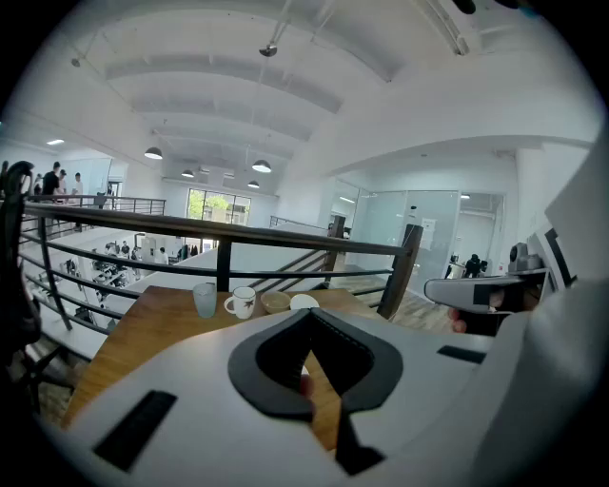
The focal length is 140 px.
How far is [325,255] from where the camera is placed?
102.74 inches

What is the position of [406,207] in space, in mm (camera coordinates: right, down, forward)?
(2550, -880, 3232)

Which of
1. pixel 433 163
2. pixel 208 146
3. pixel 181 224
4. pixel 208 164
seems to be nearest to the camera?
pixel 181 224

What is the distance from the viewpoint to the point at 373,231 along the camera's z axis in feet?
12.899

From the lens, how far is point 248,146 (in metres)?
3.534

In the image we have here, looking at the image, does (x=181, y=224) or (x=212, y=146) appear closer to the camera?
(x=181, y=224)

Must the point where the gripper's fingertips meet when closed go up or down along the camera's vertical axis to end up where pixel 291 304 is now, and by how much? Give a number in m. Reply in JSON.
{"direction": "down", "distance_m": 0.206}

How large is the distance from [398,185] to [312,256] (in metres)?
3.111

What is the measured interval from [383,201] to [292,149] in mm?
3117

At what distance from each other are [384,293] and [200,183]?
5.881 meters

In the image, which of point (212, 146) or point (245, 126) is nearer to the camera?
point (245, 126)

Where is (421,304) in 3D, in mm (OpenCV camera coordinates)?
(2390, 1334, 2430)

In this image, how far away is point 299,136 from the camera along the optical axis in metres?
3.344

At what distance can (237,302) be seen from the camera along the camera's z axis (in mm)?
413

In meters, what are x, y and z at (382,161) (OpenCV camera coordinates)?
(1.088, -1.186, 1.810)

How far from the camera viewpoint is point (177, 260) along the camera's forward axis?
12.442 feet

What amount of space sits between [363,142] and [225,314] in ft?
8.423

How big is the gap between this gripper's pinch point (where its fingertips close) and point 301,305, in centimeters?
51.4

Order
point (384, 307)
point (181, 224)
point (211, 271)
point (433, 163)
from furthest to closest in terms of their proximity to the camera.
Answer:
point (433, 163) → point (384, 307) → point (211, 271) → point (181, 224)

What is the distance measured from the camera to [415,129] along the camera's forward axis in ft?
3.681

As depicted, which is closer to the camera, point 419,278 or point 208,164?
point 419,278

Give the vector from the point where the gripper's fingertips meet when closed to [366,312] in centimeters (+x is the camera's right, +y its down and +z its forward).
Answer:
(27.1, 28.1, 50.2)

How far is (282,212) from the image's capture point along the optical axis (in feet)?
16.572

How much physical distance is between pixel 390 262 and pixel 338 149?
2.920 metres

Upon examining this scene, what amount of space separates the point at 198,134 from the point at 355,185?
457.2 cm

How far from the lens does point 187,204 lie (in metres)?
4.060

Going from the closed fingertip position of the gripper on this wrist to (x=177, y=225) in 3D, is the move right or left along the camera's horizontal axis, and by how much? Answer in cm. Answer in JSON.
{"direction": "left", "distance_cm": 53.5}
